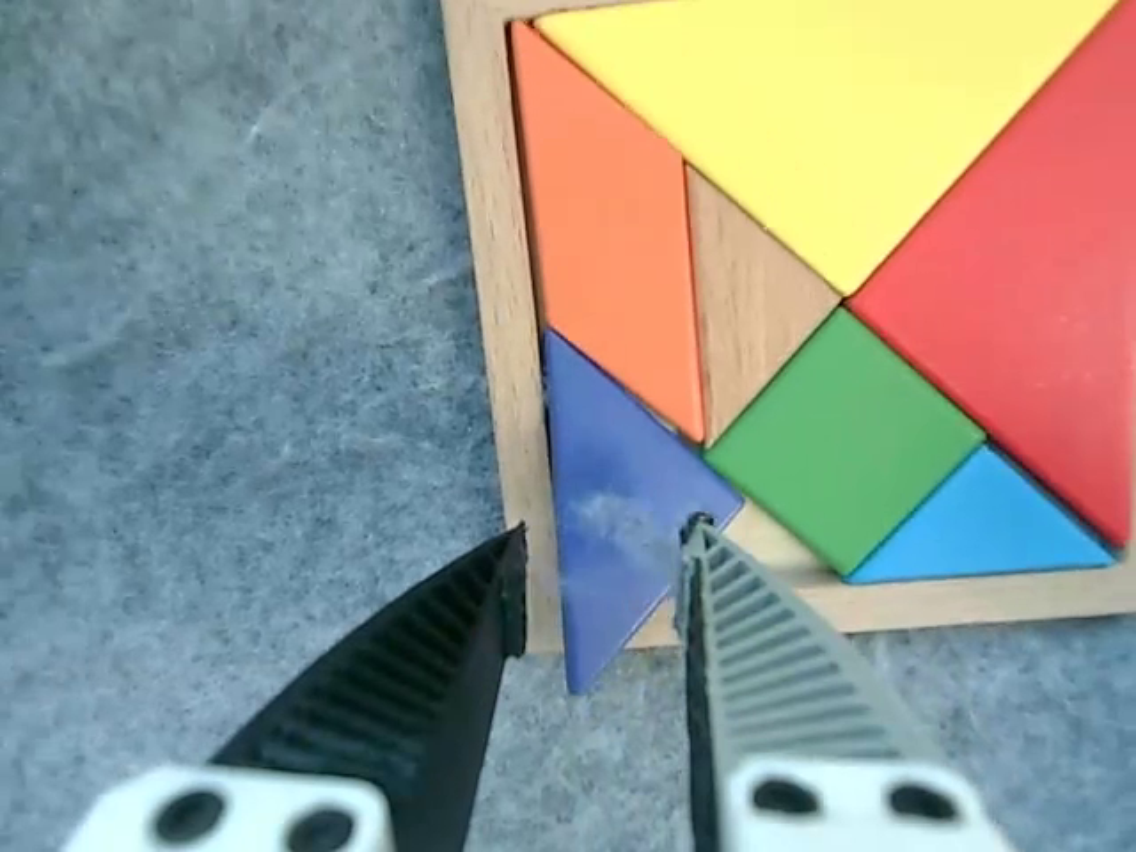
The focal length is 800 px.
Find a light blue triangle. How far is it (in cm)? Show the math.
Position in the image: (987, 522)
Edges: (971, 454), (980, 574)
Size in the image = √((980 − 971)² + (574 − 454)²) = 120 px
Physical size ≈ 2.3 cm
Depth = focal length × physical size / size in the image = 800 × 2.3 / 120 = 15.3 cm
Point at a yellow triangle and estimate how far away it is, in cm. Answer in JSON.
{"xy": [835, 114], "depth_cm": 13.0}
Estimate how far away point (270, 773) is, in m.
0.078
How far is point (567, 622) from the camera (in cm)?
15.3
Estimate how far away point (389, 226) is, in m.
0.145
